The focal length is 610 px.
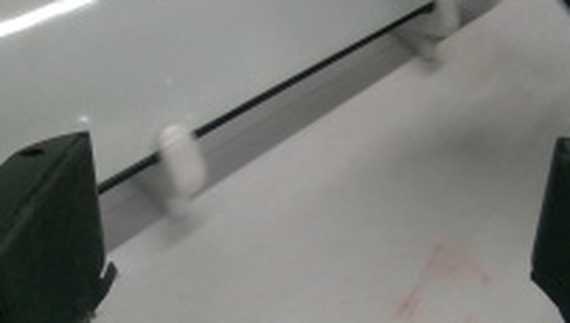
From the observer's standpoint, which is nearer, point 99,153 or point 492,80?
point 99,153

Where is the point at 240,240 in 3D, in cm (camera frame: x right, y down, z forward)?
(-1.6, 2.8, 21.5)

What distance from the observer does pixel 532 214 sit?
27.2 cm

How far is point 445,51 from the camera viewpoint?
329 millimetres

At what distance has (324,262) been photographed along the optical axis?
22.0 cm

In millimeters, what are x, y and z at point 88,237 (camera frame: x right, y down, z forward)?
(-33, 13, 101)

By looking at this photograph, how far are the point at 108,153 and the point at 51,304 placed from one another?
0.329 feet

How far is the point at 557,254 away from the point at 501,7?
0.310 meters

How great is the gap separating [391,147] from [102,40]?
13.9 cm

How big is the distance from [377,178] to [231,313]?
0.092 metres

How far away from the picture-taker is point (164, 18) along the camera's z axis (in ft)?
0.623

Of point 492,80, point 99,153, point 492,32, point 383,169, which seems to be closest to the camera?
point 99,153

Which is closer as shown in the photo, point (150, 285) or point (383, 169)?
point (150, 285)

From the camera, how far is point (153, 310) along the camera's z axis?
0.617ft

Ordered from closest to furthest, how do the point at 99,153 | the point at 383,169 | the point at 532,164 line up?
the point at 99,153
the point at 383,169
the point at 532,164

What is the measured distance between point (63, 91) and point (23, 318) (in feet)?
0.345

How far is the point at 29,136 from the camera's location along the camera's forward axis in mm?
163

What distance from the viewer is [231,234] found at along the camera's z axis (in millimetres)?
216

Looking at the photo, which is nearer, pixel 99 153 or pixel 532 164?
pixel 99 153

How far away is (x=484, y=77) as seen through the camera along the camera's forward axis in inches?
12.88

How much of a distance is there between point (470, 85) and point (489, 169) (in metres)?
0.056

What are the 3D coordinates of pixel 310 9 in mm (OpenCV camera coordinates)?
(9, -56, 237)

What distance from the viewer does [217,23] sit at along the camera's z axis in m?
0.205
